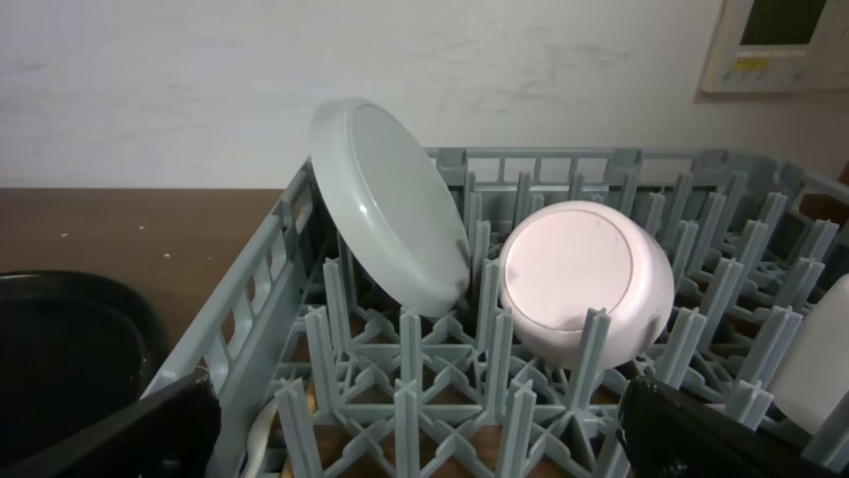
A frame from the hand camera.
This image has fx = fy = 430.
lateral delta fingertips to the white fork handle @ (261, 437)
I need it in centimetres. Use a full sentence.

I need to move sideways to line up with the white fork handle @ (261, 437), and the move is 9.5 centimetres left.

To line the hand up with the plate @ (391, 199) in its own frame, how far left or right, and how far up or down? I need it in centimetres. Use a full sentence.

To line the gripper up with the plate @ (391, 199) in its own frame, it should move 2.1 centimetres left and 2.5 centimetres down.

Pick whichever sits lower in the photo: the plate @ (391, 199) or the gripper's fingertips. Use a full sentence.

The gripper's fingertips are lower in the photo.

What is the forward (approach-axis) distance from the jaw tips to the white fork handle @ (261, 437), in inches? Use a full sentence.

The approach depth from the fingertips to the white fork handle @ (261, 437) is about 4.3 inches.

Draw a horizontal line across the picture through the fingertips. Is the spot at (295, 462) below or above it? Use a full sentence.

In the picture, the spot at (295, 462) is below the fingertips.

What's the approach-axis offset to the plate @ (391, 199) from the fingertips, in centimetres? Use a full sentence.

The along-axis distance from the fingertips to the plate @ (391, 199) works out to 20.0 centimetres.

